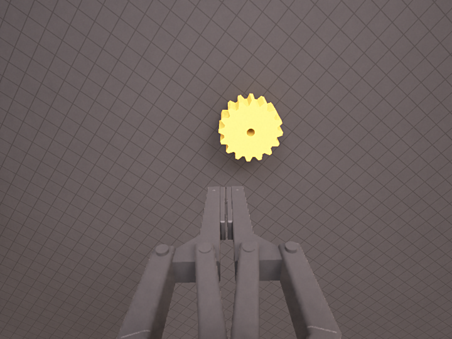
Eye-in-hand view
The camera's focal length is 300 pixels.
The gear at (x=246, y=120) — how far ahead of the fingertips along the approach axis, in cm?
9.4 centimeters
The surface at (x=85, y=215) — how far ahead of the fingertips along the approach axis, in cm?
11.6 centimeters
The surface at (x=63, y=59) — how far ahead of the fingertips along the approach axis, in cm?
12.0 centimeters
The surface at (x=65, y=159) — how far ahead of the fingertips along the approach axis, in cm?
11.8 centimeters
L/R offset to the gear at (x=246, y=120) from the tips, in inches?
Right: 0.7 inches
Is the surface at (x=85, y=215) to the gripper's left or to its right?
Left
